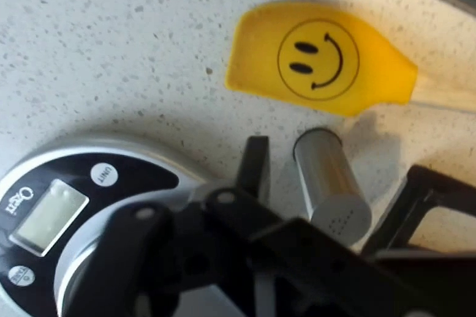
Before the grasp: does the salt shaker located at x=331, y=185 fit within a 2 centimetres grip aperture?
nope
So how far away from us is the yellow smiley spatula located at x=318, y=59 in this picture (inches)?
10.6 inches
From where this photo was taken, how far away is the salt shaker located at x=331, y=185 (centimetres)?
23.5 centimetres
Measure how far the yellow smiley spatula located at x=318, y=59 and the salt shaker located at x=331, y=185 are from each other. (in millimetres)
78 millimetres
